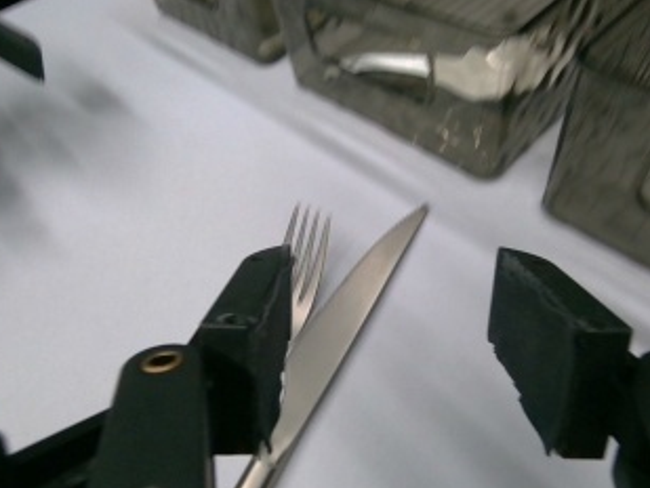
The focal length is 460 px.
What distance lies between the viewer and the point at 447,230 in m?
0.206

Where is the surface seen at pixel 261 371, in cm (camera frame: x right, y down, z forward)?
(-1.0, 2.0, 7.4)

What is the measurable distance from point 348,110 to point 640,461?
236 mm

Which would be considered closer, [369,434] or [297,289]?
[369,434]

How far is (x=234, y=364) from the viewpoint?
0.070 m

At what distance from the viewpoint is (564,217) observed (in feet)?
0.628

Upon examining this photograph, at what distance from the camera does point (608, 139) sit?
0.498 feet

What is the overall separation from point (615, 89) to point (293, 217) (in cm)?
14.3

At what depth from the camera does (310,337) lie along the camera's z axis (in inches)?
7.35

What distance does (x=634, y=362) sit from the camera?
0.067 meters

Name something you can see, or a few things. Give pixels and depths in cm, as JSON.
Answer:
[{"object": "fork tines", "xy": [310, 247], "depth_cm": 21.3}, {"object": "knife blade", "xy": [354, 299], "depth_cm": 19.4}]

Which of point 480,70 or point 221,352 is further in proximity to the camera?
point 480,70

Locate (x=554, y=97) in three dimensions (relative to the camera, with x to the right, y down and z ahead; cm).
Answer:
(10.9, -6.9, 21.1)

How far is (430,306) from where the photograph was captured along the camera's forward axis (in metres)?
0.187

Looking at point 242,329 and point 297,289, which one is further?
point 297,289

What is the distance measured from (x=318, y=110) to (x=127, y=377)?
23.4 cm

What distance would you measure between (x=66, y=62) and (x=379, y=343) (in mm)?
352

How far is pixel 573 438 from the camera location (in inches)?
2.87
